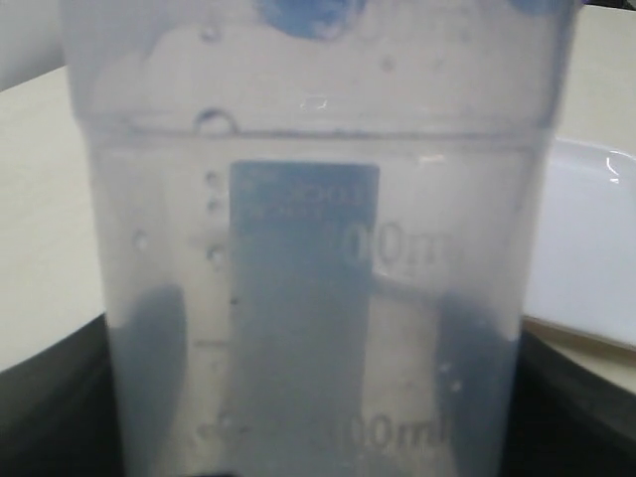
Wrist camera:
From the viewpoint of this photo, the spot at pixel <580, 33> is 62cm away.
The camera depth at the spot at pixel <613, 196> is 31cm.
The spot at pixel <88, 273> sits 24cm from the camera.
The camera is separated from the spot at pixel <544, 241> by 27cm.
From the spot at pixel <61, 211> to the spot at pixel <613, 196> it is 33cm.
